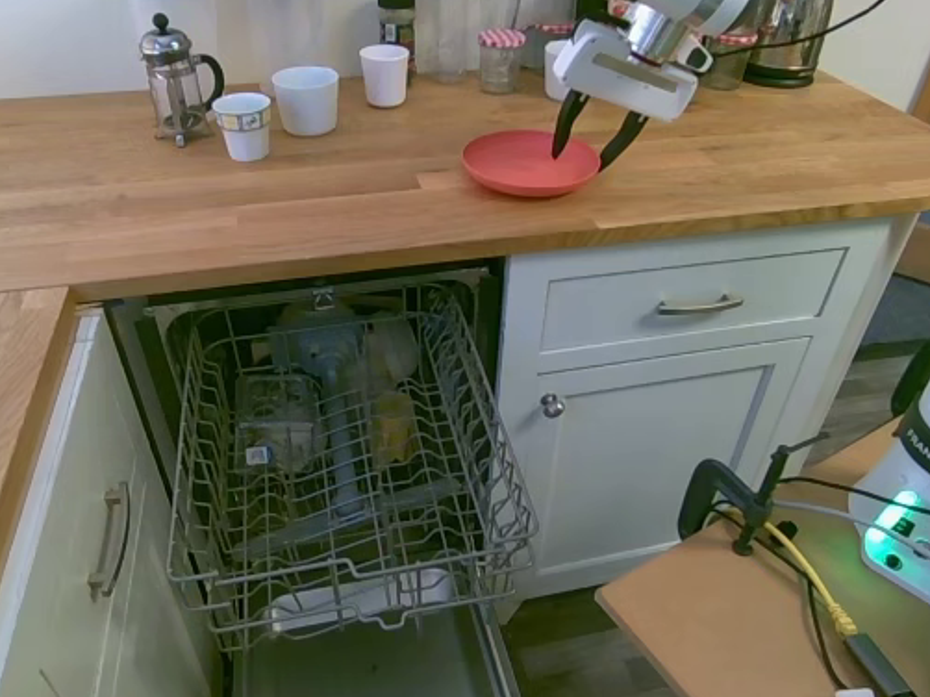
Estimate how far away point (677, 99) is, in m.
0.96
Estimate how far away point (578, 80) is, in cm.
91.0
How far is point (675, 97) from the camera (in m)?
0.96
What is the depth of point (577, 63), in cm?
89.4
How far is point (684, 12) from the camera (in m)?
0.78
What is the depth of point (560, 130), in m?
0.97
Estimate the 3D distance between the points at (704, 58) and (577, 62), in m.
0.17
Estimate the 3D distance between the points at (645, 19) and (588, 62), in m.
0.08
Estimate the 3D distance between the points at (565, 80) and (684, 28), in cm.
15.0
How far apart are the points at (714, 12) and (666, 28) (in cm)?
9.9
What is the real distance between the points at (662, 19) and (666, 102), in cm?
12.8
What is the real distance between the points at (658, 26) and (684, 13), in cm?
8.6
